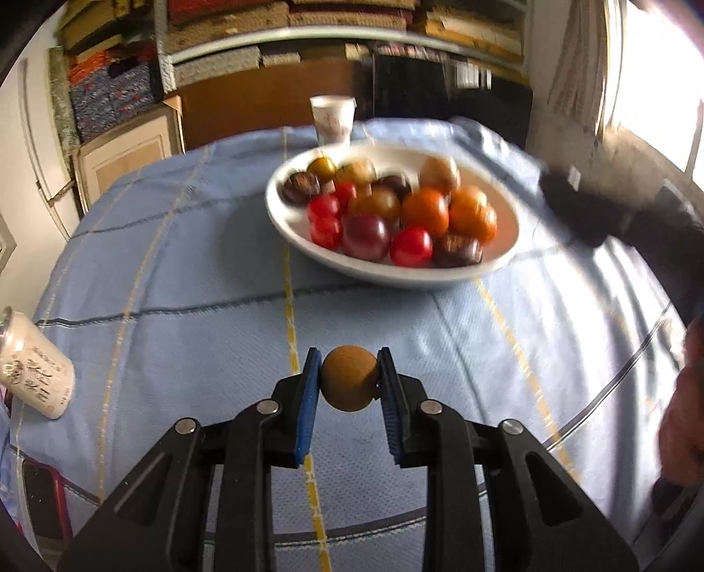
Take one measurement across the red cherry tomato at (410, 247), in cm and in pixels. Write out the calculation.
True size ≈ 3.2 cm
Endpoints: (390, 247), (432, 247)
Apparent size = 432 - 390 = 42 px
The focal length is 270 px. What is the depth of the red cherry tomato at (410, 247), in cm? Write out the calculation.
Distance = focal length · true size / apparent size = 270 · 3.2 / 42 = 20.6 cm
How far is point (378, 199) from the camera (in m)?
0.215
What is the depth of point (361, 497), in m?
0.114
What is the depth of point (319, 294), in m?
0.204
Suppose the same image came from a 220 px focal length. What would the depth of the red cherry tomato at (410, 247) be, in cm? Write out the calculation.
Distance = focal length · true size / apparent size = 220 · 3.2 / 42 = 16.8 cm
